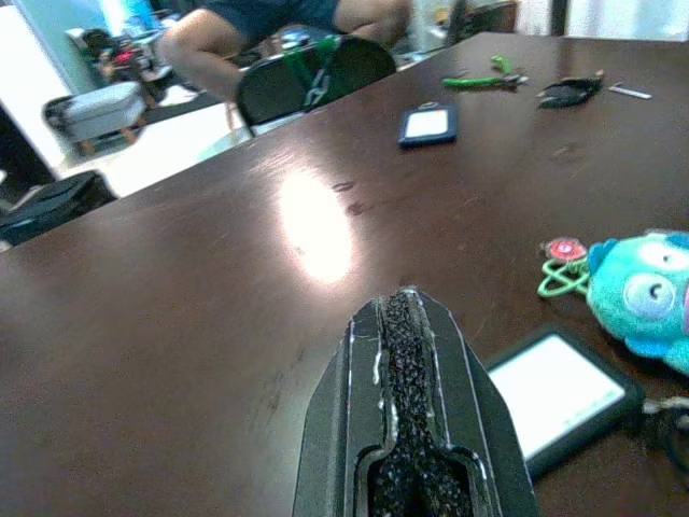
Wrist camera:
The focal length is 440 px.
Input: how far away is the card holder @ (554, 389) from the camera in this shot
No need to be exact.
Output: ~213 mm
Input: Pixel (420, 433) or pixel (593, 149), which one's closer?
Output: pixel (420, 433)
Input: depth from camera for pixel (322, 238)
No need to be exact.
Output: ~401 mm
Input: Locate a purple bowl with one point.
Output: purple bowl not found
